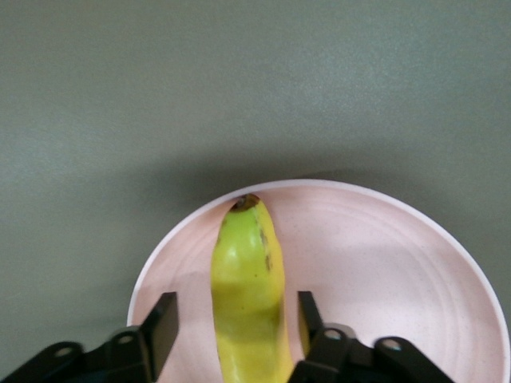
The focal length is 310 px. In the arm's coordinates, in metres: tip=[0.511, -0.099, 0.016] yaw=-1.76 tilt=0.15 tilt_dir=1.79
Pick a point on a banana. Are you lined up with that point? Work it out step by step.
Banana: at (248, 299)
Going straight down, the gripper lands at: (237, 305)
Offset right in the image ≈ 0.009 m
Offset up in the image ≈ 0.013 m
Image right, in the arm's axes = (cos(yaw), sin(yaw)) = (cos(-1.76), sin(-1.76)) = (-0.188, -0.982)
Image up, in the arm's axes = (-sin(yaw), cos(yaw)) = (0.982, -0.188)
Move = offset right × image right + offset up × image up = 0.009 × (-0.188, -0.982) + 0.013 × (0.982, -0.188) = (0.011, -0.011) m
Goal = tip + move = (0.511, -0.099) + (0.011, -0.011) = (0.522, -0.110) m
Distance to move = √(0.011² + (-0.011)²) = 0.016 m
Lined up (within 0.02 m)? 0.016 < 0.02, so yes
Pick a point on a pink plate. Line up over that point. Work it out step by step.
Pink plate: at (383, 263)
Going straight down, the gripper lands at: (237, 305)
Offset right in the image ≈ 0.078 m
Offset up in the image ≈ 0.019 m
Image right, in the arm's axes = (cos(yaw), sin(yaw)) = (cos(-1.76), sin(-1.76)) = (-0.188, -0.982)
Image up, in the arm's axes = (-sin(yaw), cos(yaw)) = (0.982, -0.188)
Move = offset right × image right + offset up × image up = 0.078 × (-0.188, -0.982) + 0.019 × (0.982, -0.188) = (0.004, -0.080) m
Goal = tip + move = (0.511, -0.099) + (0.004, -0.080) = (0.515, -0.179) m
Distance to move = √(0.004² + (-0.080)²) = 0.080 m
Already lined up (within 0.02 m)? 0.080 ≥ 0.02, so no
